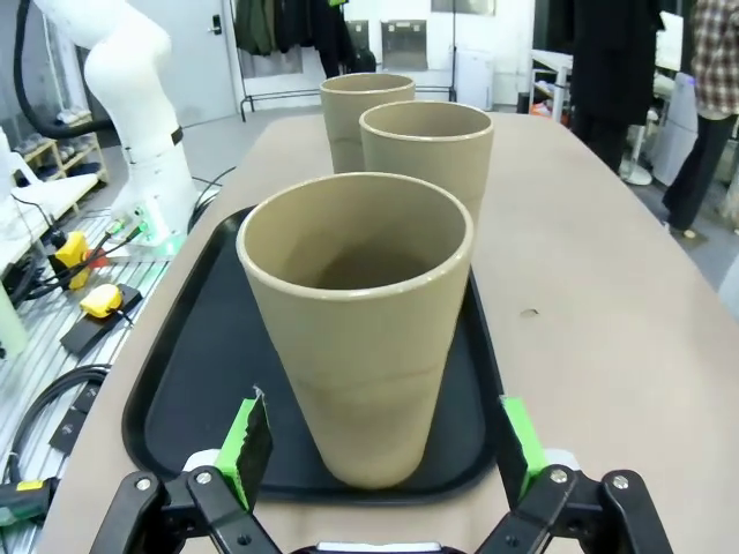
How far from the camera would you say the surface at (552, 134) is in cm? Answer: 68.7
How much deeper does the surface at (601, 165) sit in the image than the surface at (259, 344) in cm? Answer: 26.2
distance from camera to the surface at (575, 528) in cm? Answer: 8.6
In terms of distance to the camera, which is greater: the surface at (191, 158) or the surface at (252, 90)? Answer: surface at (252, 90)
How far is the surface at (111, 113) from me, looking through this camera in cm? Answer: 54.0
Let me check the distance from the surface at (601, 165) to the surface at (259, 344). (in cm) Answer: 58.1
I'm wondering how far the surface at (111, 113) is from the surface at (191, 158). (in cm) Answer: 278.6
